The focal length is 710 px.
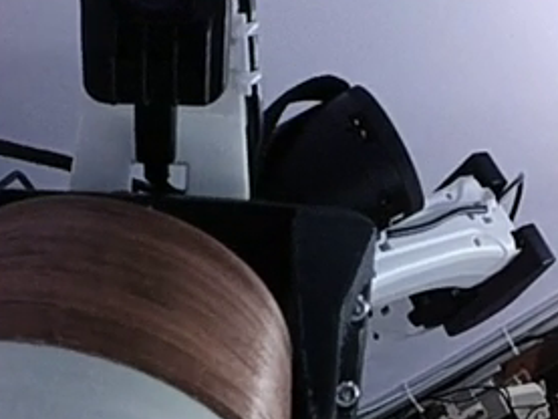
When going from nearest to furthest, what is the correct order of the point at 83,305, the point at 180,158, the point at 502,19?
the point at 83,305
the point at 180,158
the point at 502,19

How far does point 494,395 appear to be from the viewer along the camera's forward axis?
921 millimetres

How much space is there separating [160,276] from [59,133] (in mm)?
726

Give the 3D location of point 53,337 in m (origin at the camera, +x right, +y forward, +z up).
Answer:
(-0.026, 0.078, -0.014)

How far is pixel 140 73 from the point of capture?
0.163 meters

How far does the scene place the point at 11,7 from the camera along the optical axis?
2.347 feet

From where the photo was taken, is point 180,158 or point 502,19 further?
point 502,19

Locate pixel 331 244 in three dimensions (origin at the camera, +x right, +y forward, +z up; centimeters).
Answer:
(1.2, 15.7, -0.8)

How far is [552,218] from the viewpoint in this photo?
838mm

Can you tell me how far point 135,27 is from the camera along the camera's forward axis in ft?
0.515

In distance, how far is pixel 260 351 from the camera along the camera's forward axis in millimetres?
98

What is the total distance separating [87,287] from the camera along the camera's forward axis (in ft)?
0.285

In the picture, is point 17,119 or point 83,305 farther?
point 17,119

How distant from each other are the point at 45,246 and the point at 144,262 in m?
0.014

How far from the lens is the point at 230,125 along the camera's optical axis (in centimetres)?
18.9

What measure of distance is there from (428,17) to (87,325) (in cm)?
71.8

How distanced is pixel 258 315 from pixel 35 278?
0.110 ft

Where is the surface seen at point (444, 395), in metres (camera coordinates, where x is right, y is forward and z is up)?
(0.224, 0.917, -0.247)

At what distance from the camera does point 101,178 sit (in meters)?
0.185

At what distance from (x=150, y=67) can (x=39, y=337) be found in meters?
0.097

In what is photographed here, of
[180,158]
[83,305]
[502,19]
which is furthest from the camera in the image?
[502,19]

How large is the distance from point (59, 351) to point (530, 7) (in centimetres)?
76.3
